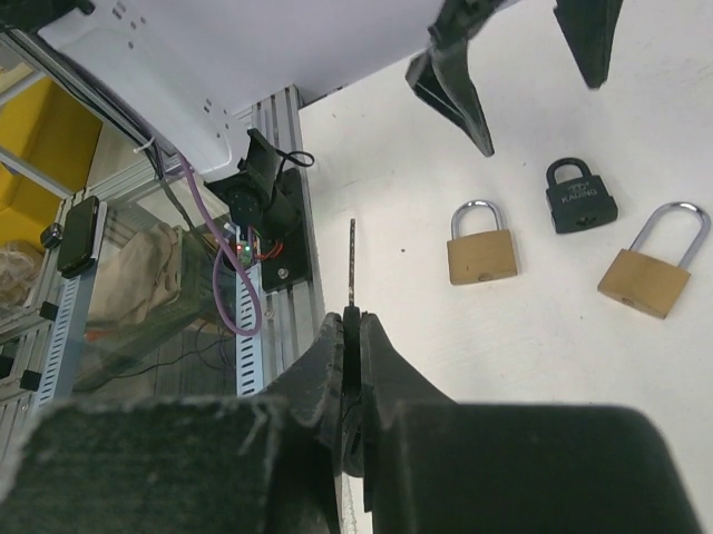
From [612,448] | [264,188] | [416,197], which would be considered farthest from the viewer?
[416,197]

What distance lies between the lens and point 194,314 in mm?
957

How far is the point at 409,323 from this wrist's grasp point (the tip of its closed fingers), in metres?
0.322

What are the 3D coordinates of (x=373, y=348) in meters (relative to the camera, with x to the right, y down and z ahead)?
(0.004, 0.019, 0.107)

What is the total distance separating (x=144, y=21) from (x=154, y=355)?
27.45 inches

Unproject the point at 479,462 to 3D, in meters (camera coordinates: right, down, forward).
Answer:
(0.009, 0.014, 0.031)

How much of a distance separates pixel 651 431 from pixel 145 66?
44.0 centimetres

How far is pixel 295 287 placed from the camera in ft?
1.819

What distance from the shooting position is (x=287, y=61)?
0.740 metres

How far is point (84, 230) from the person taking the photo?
787mm

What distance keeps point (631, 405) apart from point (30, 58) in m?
0.868

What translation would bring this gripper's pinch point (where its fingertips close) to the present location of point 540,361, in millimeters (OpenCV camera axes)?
(168, 65, 244)

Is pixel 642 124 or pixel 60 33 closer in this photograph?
pixel 60 33

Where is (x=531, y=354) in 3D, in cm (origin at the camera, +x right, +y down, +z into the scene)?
(16.0, 7.8, 39.9)

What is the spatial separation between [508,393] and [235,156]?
0.365m

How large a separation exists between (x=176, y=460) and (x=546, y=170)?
1.699ft

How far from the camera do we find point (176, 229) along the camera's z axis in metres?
1.006

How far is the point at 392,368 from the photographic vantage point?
9.4 cm

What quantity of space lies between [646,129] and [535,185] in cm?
12.5

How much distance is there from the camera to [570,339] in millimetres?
391

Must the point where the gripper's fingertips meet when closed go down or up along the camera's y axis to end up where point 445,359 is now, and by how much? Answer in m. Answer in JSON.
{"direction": "down", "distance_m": 0.072}

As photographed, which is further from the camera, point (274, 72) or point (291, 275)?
point (274, 72)

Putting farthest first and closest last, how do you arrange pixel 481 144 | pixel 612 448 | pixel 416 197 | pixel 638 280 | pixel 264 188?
1. pixel 416 197
2. pixel 264 188
3. pixel 638 280
4. pixel 481 144
5. pixel 612 448

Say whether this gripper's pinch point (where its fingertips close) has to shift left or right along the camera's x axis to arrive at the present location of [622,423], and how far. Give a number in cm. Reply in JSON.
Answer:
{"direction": "right", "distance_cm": 2.2}

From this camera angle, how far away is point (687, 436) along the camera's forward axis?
32.6cm

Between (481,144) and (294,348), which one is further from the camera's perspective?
(294,348)

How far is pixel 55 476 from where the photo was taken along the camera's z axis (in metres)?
0.031
